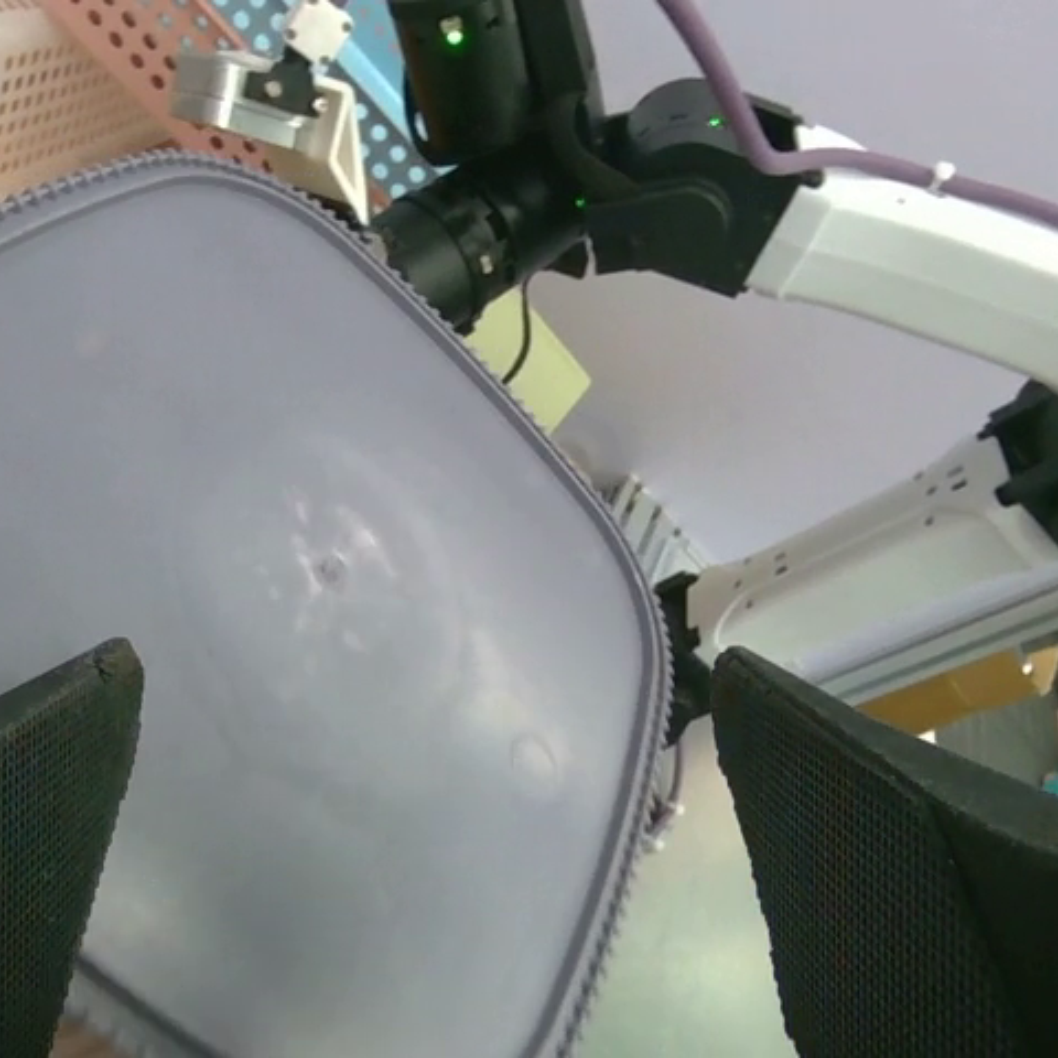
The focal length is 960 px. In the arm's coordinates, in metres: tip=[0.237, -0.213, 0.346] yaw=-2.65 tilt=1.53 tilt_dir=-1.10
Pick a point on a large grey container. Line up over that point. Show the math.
Large grey container: pixel (120, 419)
Spot straight below the gripper: (301, 738)
Offset right in the picture ≈ -0.049 m
Offset up in the picture ≈ 0.047 m
Picture right, in the arm's axes = (cos(yaw), sin(yaw)) = (cos(-2.65), sin(-2.65)) = (-0.882, -0.472)
Picture up, in the arm's axes = (-sin(yaw), cos(yaw)) = (0.472, -0.882)
Move = offset right × picture right + offset up × picture up = -0.049 × (-0.882, -0.472) + 0.047 × (0.472, -0.882) = (0.065, -0.018) m
Target = tip + move = (0.237, -0.213) + (0.065, -0.018) = (0.302, -0.231) m
Length of the move = √(0.065² + (-0.018)²) = 0.067 m
Lined up before the move (within 0.02 m)? 0.067 ≥ 0.02, so no
